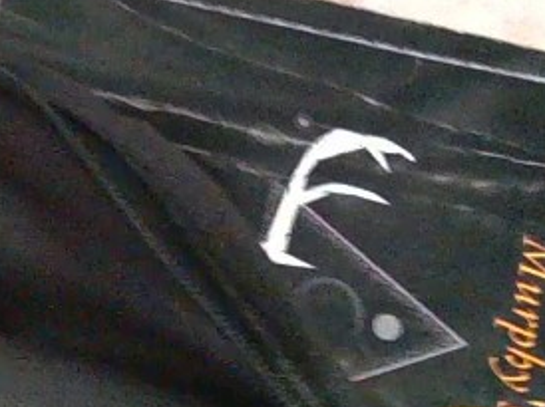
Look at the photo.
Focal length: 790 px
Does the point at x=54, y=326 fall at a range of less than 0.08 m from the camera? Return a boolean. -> false
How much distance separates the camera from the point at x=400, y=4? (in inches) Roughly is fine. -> 19 in
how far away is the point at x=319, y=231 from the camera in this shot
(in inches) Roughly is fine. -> 7 in
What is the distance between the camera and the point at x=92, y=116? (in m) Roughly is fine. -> 0.16 m
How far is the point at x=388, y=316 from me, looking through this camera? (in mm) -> 186 mm
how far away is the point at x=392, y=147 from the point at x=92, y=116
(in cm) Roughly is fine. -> 7 cm
